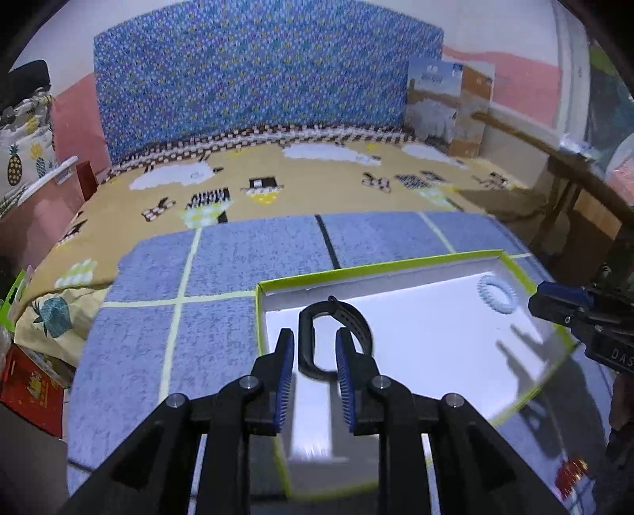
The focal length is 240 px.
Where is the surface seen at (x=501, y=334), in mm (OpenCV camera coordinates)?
(182, 61, 179)

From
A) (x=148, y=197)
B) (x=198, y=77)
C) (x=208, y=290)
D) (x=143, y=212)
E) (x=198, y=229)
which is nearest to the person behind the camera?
(x=208, y=290)

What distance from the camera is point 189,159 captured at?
76.9 cm

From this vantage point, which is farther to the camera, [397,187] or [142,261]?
[397,187]

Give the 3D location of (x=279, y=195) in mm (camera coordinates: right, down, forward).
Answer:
(-75, -171, 522)

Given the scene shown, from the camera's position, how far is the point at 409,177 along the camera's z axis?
2.160ft

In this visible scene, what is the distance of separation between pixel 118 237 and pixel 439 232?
581 mm

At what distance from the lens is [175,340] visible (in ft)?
0.570

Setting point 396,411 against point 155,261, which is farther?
point 155,261

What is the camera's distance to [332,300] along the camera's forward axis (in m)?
0.189

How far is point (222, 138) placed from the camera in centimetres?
95.4

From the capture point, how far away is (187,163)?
2.427 feet

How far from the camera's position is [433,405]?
68mm

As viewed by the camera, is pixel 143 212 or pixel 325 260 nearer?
pixel 325 260

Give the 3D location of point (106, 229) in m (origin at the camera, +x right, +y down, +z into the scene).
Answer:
(-0.484, -0.101, 0.411)

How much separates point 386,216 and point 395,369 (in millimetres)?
222

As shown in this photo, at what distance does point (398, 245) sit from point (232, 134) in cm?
107.9

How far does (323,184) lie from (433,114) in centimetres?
91.7

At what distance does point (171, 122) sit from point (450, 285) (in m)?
1.298

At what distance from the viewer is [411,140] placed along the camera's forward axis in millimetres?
1093

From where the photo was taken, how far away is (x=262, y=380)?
81mm

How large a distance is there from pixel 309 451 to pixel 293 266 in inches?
6.71

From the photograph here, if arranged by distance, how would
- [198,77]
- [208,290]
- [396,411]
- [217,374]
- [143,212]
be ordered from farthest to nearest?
[198,77]
[143,212]
[208,290]
[217,374]
[396,411]
